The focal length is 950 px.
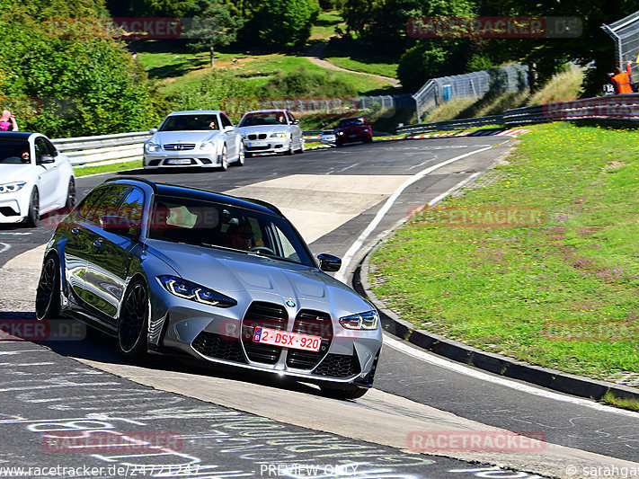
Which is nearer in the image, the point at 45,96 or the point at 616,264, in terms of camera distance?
the point at 616,264

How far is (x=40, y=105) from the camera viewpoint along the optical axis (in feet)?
123

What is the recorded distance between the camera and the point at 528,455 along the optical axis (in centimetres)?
597

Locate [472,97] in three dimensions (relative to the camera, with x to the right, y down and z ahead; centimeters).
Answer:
(1054, -980, 6537)

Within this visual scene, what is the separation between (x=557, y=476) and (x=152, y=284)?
3479 mm

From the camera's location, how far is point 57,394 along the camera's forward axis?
6.23 metres

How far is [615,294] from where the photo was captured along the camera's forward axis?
41.6ft

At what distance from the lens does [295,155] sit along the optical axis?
34.2 meters

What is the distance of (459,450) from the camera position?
19.0 feet

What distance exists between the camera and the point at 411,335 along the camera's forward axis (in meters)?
11.3

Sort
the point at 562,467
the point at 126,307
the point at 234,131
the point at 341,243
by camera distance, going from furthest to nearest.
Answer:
the point at 234,131, the point at 341,243, the point at 126,307, the point at 562,467

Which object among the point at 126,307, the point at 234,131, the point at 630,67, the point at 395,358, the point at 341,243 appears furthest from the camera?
the point at 630,67

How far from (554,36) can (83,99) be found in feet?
76.6

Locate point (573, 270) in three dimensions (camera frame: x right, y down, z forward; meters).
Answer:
(3.78, 0.45, 14.11)

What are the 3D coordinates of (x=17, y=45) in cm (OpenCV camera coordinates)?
(-1519, -976, 4740)

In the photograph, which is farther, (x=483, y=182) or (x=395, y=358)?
(x=483, y=182)

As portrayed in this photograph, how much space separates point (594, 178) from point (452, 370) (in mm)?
13072

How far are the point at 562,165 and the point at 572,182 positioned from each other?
2521 mm

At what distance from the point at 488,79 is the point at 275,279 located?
60.2 meters

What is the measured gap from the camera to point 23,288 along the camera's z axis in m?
11.7

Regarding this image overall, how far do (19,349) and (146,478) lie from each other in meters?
3.82

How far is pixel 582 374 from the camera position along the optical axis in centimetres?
930

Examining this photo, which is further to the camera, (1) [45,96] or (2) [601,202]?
(1) [45,96]
